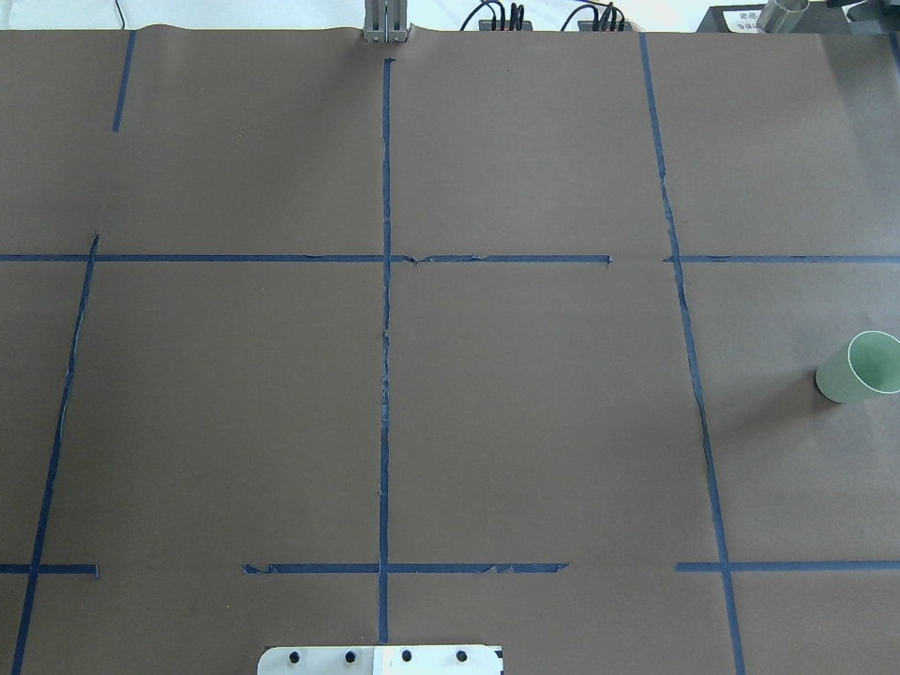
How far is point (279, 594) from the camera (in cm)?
74.5
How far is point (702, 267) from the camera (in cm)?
89.4
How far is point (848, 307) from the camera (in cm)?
87.5
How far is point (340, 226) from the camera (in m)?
0.91
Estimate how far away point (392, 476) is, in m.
0.79
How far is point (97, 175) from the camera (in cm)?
93.9
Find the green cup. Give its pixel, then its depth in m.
(875, 361), 0.807 m
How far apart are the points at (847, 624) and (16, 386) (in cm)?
102.5
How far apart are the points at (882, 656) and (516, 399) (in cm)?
49.0
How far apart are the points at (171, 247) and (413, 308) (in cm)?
34.4
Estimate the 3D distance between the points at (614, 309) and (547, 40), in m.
0.46
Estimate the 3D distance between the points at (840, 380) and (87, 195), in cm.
101.4
